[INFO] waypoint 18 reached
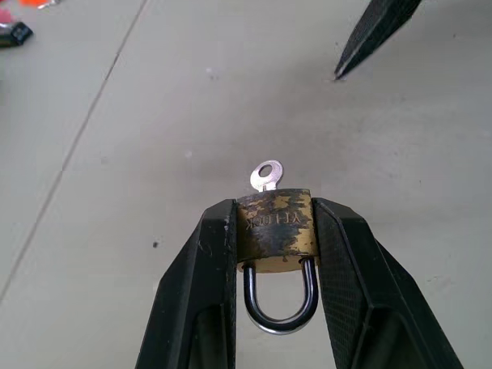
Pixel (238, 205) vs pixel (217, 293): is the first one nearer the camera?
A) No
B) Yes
A)
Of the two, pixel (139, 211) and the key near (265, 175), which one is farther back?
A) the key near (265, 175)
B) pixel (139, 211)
B)
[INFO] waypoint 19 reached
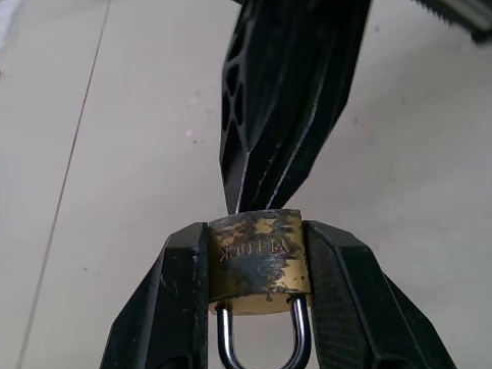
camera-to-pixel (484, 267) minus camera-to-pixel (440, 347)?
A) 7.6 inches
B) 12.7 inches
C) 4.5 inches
C)
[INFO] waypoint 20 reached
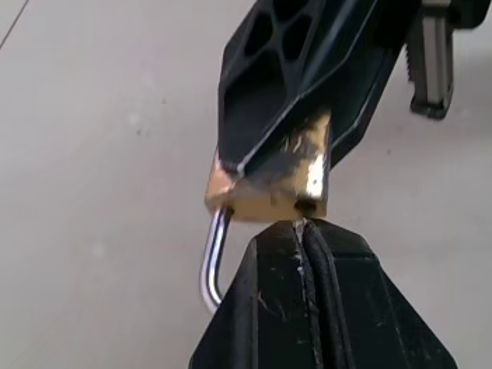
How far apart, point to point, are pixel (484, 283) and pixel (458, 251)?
0.7 inches
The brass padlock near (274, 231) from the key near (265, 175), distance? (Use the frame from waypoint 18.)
1.0 inches
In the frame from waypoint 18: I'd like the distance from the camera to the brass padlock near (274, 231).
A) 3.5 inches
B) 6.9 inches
A)
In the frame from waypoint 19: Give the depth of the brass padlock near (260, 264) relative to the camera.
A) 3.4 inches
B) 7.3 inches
A)
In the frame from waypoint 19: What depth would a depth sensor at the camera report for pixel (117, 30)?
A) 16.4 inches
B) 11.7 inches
A)
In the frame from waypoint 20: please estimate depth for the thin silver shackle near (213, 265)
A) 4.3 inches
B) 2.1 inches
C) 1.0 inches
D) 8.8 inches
A)
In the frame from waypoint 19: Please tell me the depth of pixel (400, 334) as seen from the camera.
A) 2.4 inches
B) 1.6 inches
A)
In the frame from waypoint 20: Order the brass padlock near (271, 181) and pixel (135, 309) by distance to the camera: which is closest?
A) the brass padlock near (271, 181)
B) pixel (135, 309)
A)
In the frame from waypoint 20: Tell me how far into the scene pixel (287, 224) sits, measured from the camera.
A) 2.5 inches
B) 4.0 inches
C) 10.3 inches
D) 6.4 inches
B)
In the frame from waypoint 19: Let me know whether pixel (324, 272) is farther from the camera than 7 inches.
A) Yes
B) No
B)
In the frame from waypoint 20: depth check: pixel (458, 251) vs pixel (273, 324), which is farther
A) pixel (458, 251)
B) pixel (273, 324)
A)
